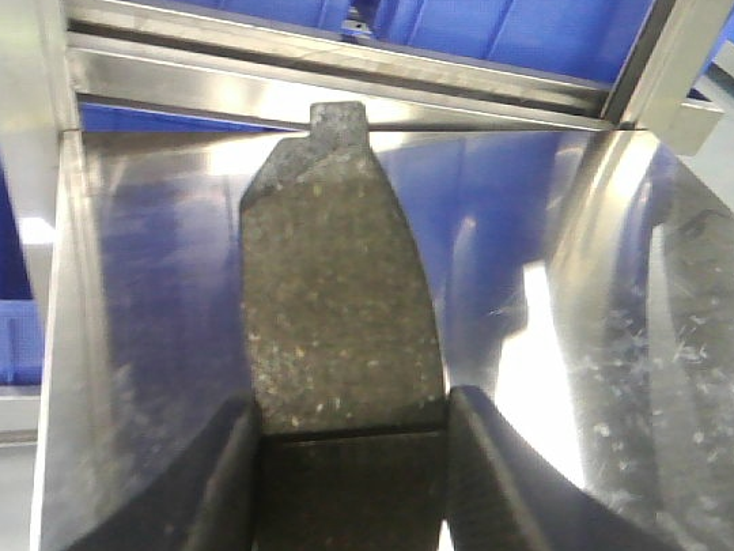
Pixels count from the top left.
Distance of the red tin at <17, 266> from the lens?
I don't see a red tin.
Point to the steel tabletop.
<139, 310>
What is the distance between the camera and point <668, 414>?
roughly 45.1 cm
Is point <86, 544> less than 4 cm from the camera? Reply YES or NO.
NO
